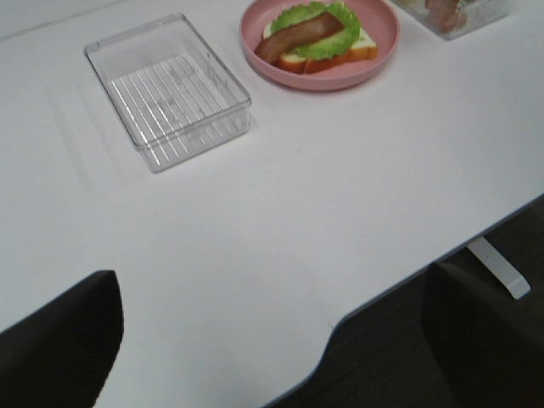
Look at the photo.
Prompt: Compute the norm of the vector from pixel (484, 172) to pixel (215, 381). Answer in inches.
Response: 13.1in or so.

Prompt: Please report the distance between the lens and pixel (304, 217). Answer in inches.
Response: Estimated at 16.2in.

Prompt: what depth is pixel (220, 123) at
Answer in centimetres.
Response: It's about 45.1cm away.

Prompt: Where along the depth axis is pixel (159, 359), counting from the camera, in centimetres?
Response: Somewhere near 33.6cm.

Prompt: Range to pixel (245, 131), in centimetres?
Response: 48.0cm from the camera.

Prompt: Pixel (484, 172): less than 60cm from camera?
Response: Yes.

